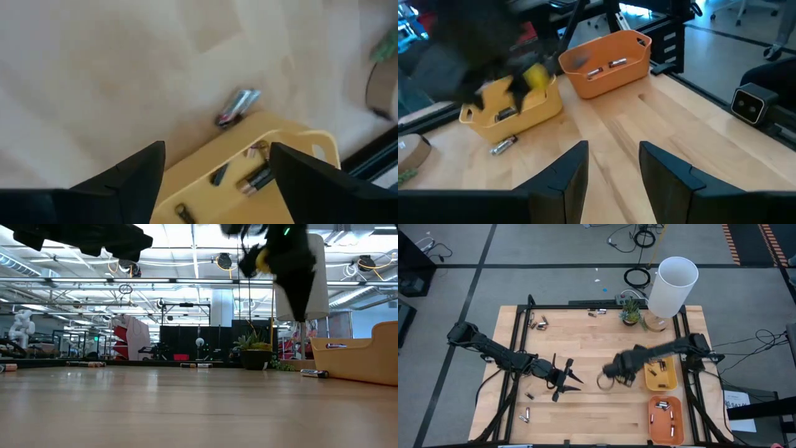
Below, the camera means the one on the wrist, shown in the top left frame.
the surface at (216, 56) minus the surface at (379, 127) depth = -142 mm.
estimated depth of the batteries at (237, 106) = 211 mm.
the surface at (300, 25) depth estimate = 208 mm.
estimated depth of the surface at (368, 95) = 284 mm.
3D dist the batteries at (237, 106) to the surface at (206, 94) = 35 mm.
